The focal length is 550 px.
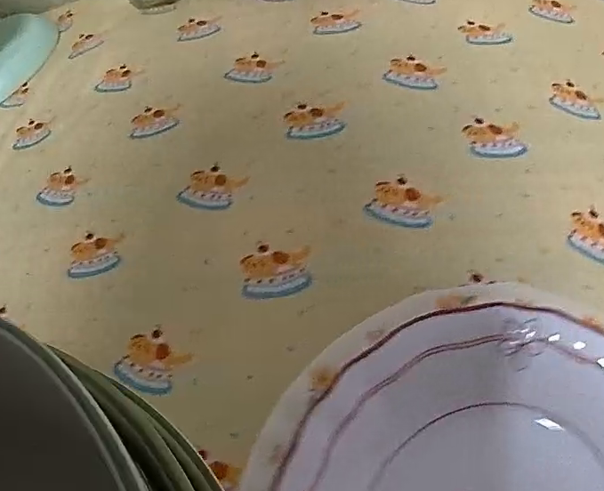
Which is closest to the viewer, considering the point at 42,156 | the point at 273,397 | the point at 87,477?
the point at 87,477

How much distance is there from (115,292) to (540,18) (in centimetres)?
39.0

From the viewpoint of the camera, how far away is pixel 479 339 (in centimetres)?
20.5

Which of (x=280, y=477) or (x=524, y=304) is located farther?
(x=524, y=304)

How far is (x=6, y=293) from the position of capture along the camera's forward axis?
319mm

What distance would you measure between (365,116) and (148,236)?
0.518ft

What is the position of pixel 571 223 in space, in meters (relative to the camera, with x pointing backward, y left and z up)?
(-0.285, -0.153, 0.021)

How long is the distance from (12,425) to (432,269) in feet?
0.728

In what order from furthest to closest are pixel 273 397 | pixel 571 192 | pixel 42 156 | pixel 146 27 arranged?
pixel 146 27 → pixel 42 156 → pixel 571 192 → pixel 273 397

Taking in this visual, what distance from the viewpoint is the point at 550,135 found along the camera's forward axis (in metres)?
0.323

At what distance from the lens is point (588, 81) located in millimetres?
350

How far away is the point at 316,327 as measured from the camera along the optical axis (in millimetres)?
271

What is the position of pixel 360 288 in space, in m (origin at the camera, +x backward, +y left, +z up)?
(-0.280, -0.030, -0.021)

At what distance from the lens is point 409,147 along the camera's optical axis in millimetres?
330

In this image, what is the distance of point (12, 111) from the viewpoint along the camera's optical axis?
0.438 meters

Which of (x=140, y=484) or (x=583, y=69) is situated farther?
(x=583, y=69)

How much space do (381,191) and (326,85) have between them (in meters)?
0.103

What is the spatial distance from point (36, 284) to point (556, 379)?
11.65 inches

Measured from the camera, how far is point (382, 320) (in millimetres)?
223

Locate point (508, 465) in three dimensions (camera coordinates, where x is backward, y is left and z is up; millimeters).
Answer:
(-196, -86, -80)

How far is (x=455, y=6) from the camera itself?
412 mm

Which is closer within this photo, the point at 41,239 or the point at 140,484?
the point at 140,484
